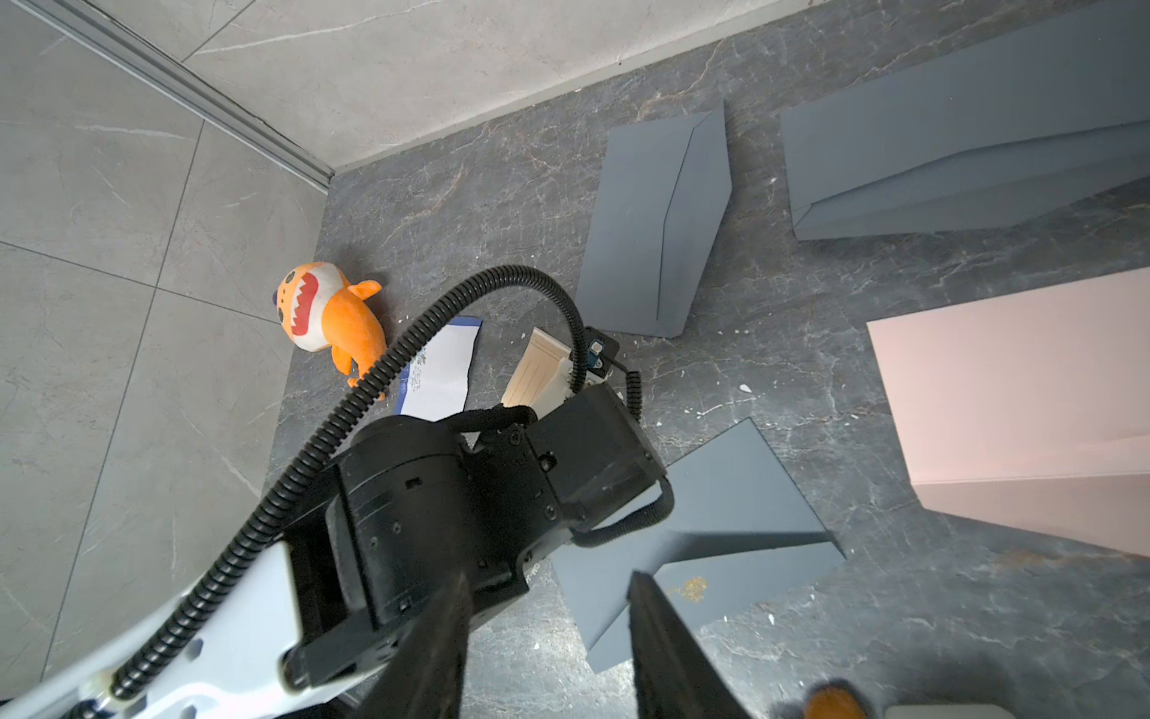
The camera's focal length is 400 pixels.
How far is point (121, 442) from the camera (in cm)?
56.6
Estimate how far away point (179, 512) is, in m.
0.621
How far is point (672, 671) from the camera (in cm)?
6.4
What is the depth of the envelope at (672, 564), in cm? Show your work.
True size ≈ 22.0 cm
Opposite edges: (576, 623), (797, 489)
Size in pixels = √((797 - 576)² + (623 - 489)²) = 258 px
Depth = focal length × true size / size in pixels = 400 × 22.0 / 258 = 34.1 cm
